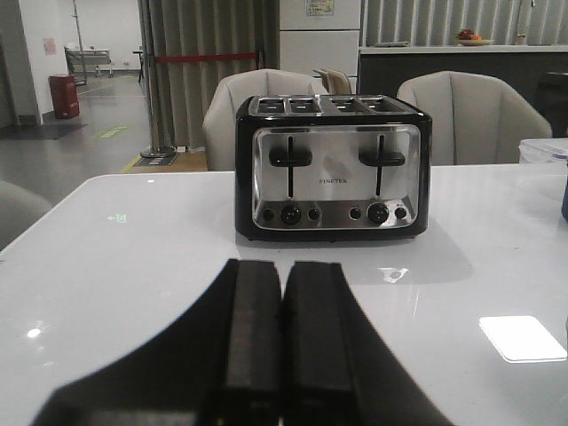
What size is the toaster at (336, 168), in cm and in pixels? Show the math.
True size: about 25.3 cm
Edges: (235, 168), (429, 168)
Size in the image = 429 - 235 = 194 px
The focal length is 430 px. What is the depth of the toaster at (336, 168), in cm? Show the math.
Depth = focal length * true size / size in the image = 430 * 25.3 / 194 = 56.1 cm
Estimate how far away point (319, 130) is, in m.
0.544
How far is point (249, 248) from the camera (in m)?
0.591
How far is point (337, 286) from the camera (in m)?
0.104
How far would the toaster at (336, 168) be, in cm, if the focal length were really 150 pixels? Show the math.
Depth = focal length * true size / size in the image = 150 * 25.3 / 194 = 19.6 cm
